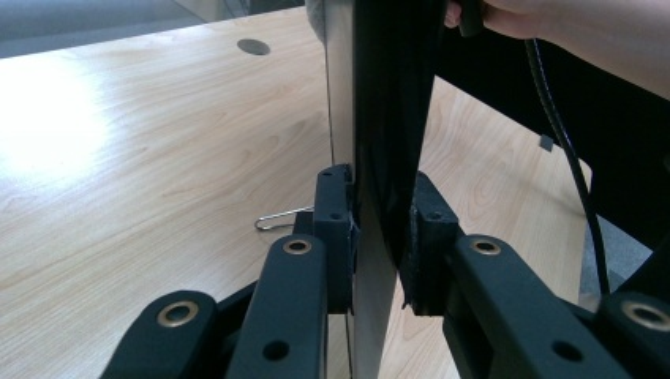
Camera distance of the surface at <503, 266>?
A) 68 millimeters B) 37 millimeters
A
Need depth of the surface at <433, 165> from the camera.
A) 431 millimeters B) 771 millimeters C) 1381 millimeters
A
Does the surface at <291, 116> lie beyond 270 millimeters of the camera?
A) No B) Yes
B
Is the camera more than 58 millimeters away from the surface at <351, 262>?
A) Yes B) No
A
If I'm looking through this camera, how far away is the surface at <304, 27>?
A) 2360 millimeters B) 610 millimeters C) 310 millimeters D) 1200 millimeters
B
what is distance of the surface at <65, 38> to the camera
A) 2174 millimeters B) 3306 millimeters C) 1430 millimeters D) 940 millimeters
C
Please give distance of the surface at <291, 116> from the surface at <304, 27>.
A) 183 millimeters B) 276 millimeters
B
